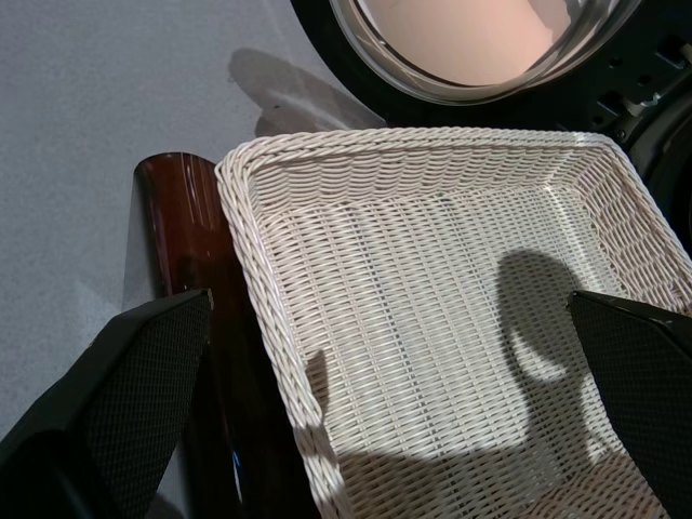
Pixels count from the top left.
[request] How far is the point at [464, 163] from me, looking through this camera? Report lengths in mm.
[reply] 380 mm
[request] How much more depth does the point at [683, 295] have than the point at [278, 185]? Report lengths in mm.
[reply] 135 mm
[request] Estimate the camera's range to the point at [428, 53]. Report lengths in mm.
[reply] 379 mm
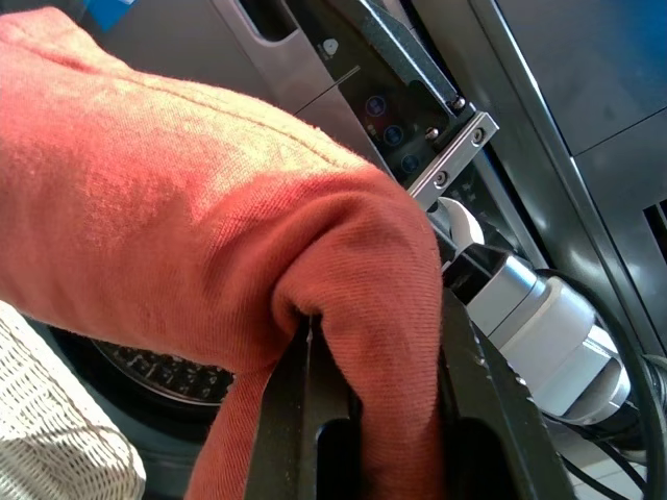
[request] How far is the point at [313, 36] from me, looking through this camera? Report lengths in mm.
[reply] 270 mm
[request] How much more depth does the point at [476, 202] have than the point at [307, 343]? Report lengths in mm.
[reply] 213 mm
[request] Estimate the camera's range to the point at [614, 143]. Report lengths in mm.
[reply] 271 mm
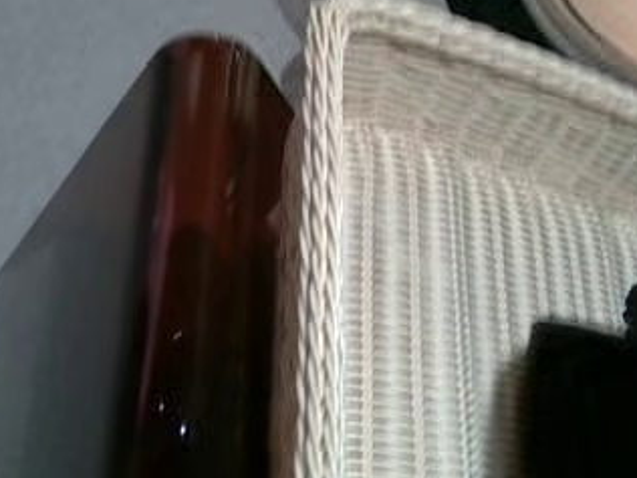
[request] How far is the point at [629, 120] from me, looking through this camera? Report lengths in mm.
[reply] 420 mm
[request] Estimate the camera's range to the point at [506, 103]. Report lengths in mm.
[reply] 404 mm
